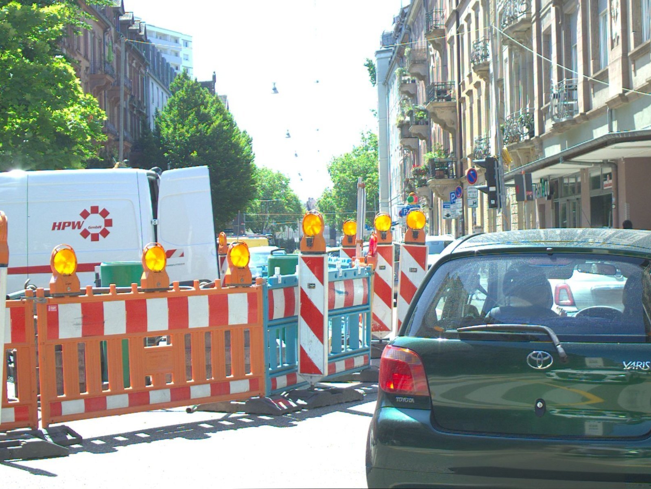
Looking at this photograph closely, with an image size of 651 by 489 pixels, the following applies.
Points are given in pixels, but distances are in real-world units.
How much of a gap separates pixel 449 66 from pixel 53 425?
65.1 meters

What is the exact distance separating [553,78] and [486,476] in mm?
35048

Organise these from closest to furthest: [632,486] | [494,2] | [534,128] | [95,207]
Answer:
[632,486] < [95,207] < [534,128] < [494,2]

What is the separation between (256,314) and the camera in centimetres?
1153

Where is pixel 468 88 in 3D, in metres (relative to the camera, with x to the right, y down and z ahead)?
(6.59, -7.16, 64.27)

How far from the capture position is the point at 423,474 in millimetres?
5685

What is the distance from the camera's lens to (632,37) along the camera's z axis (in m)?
28.8

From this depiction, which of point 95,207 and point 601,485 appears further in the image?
point 95,207

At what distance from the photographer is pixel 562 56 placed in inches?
1545

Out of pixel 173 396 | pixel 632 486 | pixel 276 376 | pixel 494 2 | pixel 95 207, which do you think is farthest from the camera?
pixel 494 2

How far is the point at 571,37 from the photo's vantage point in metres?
36.3

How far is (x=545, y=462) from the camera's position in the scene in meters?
5.58

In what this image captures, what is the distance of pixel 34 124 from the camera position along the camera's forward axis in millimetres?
31044

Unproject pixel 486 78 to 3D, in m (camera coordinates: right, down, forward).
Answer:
(6.63, -6.80, 57.44)

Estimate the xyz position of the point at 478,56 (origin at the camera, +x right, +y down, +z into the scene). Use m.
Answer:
(6.55, -8.01, 59.67)

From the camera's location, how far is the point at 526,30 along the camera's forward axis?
42232 millimetres

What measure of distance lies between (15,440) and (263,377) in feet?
8.58

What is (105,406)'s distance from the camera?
34.6ft

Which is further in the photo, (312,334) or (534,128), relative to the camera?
(534,128)

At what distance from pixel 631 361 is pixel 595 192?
28.1 metres

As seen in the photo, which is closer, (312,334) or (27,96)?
(312,334)

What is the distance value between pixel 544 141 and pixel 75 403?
3218 cm

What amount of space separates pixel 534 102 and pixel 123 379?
3340 cm
